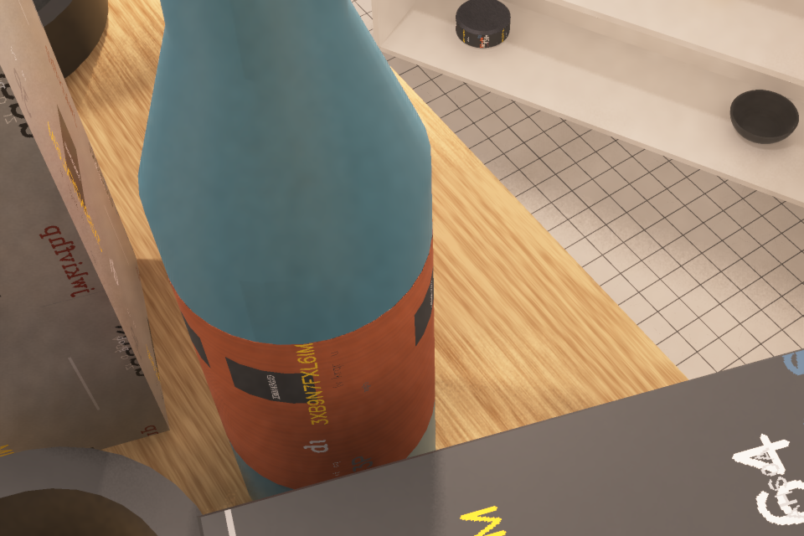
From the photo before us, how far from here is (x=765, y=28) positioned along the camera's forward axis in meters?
1.369

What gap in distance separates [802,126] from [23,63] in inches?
58.10

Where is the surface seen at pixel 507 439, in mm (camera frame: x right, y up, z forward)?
(23, -37, 230)

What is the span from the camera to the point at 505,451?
0.228 meters

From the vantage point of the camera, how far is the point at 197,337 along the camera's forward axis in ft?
0.780

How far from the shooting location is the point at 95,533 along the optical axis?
30.0 centimetres

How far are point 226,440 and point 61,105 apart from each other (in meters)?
0.115

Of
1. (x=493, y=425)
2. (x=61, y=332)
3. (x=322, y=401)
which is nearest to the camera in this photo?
(x=322, y=401)

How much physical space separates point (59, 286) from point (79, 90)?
182 mm

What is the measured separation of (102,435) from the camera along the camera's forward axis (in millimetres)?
327

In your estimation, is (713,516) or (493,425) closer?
(713,516)

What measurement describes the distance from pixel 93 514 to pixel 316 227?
0.449 ft

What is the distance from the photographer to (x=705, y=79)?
5.268ft

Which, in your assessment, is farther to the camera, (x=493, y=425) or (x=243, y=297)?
(x=493, y=425)

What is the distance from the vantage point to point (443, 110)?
160.0 centimetres

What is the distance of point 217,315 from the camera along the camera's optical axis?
21.7 centimetres

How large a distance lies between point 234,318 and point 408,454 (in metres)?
0.088

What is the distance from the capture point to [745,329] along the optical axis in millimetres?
1363

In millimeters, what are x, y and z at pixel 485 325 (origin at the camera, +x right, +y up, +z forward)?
(28, -19, 356)

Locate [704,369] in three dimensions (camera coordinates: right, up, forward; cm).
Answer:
(37.7, -12.7, 133.2)

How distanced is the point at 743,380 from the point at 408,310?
0.076m

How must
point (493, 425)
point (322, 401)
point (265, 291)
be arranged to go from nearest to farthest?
point (265, 291) < point (322, 401) < point (493, 425)
